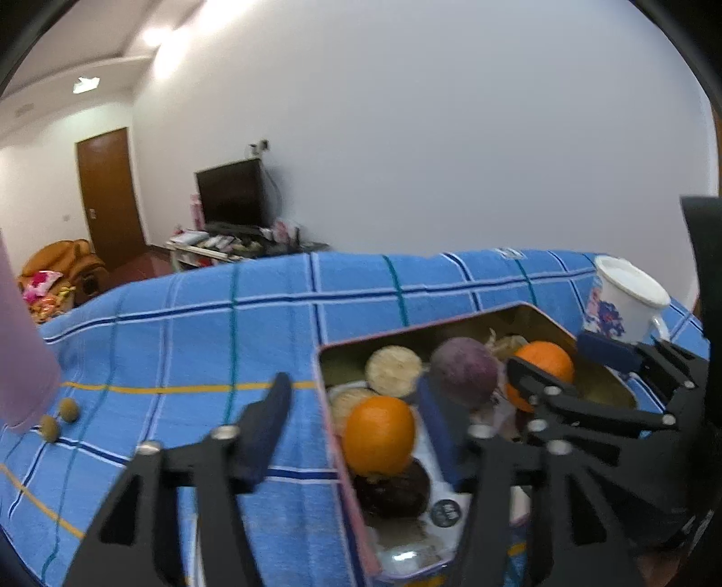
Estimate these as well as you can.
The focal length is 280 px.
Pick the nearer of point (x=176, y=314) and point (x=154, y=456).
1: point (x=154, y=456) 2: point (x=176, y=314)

1

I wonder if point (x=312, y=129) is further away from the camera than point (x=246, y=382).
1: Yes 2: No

1

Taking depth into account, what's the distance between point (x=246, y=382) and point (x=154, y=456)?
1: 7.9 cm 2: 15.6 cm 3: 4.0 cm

2

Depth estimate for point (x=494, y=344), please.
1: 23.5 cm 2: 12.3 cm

1

